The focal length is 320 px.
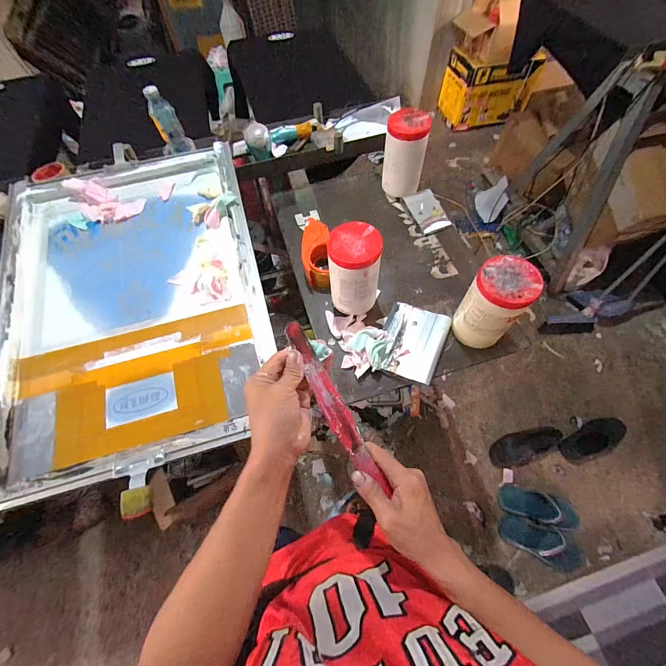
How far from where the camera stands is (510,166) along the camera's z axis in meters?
1.864

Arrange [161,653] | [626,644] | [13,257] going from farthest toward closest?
[626,644] > [13,257] > [161,653]

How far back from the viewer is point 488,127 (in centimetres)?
219.4

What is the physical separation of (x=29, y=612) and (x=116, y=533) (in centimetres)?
35.7

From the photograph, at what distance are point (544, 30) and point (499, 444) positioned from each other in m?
1.757

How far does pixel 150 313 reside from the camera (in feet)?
2.235

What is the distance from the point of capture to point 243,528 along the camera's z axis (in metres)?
0.319

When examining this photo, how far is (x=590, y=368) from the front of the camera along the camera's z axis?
1473 millimetres

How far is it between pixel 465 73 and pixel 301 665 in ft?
8.743

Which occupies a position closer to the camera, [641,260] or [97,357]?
[97,357]

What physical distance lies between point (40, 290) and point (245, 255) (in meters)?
0.442

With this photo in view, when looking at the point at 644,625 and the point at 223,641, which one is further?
the point at 644,625

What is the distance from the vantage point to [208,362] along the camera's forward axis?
0.628 meters

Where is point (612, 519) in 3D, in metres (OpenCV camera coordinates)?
(1.060, 0.709, 1.217)

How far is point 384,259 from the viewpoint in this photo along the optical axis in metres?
0.759

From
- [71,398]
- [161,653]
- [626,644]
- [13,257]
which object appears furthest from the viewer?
[626,644]

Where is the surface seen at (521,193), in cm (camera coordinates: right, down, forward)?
(105.7, -78.1, 179.7)

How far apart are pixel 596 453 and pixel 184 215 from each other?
68.92 inches

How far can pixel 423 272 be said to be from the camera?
72.7cm

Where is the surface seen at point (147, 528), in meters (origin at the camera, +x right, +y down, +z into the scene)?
(-0.716, 0.753, 1.234)

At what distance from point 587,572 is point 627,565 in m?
0.151

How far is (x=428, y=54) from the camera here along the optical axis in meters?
2.042
